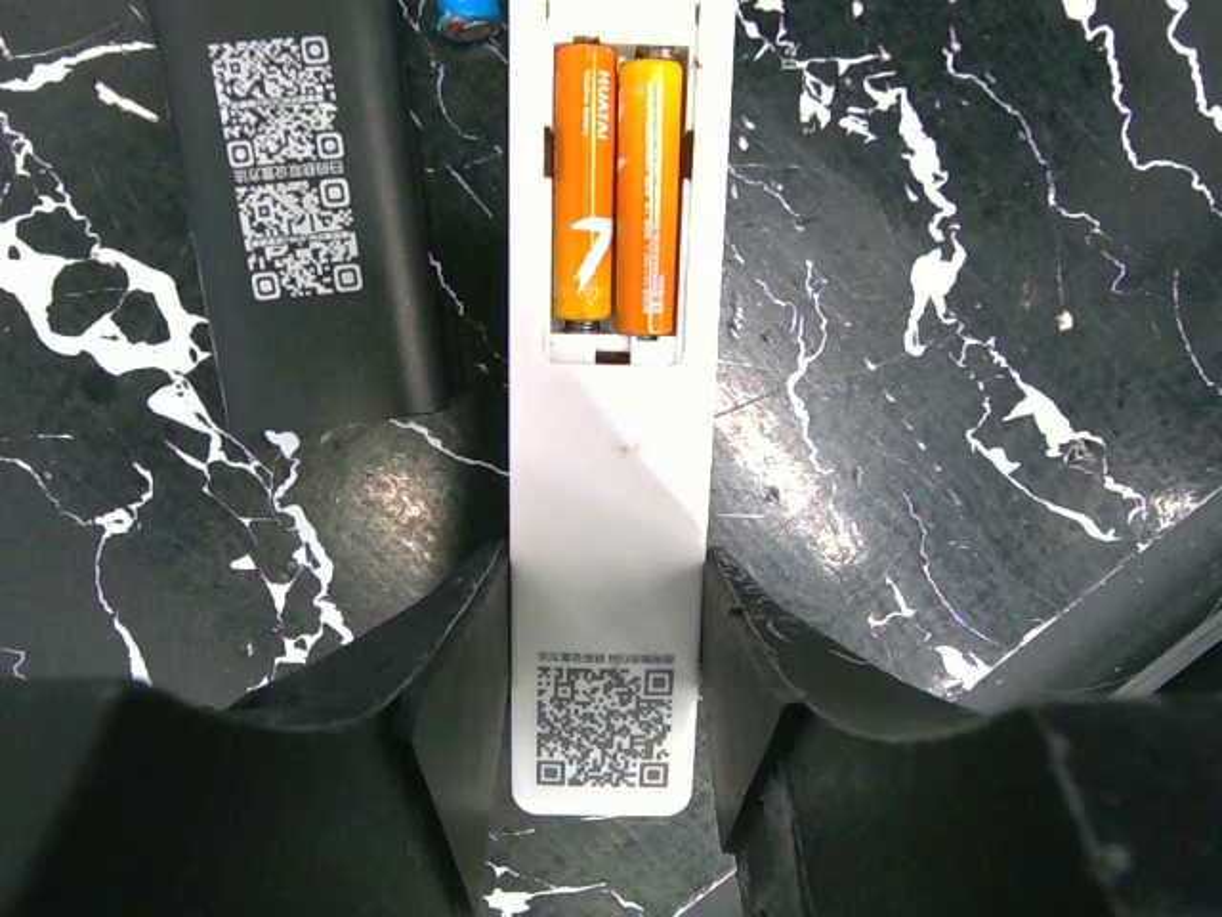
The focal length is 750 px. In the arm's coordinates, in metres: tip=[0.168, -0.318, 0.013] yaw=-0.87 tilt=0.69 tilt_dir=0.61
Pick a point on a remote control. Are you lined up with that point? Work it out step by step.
Remote control: at (606, 480)
Spot straight below the gripper: (604, 562)
Error right in the picture ≈ -0.002 m
Error up in the picture ≈ 0.020 m
Picture right, in the arm's axes = (cos(yaw), sin(yaw)) = (cos(-0.87), sin(-0.87)) = (0.645, -0.764)
Picture up, in the arm's axes = (-sin(yaw), cos(yaw)) = (0.764, 0.645)
Move = error right × picture right + error up × picture up = -0.002 × (0.645, -0.764) + 0.020 × (0.764, 0.645) = (0.014, 0.014) m
Target = tip + move = (0.168, -0.318) + (0.014, 0.014) = (0.182, -0.304) m
Distance to move = √(0.014² + 0.014²) = 0.01980 m
Lined up (within 0.02 m)? 0.01980 < 0.02, so yes
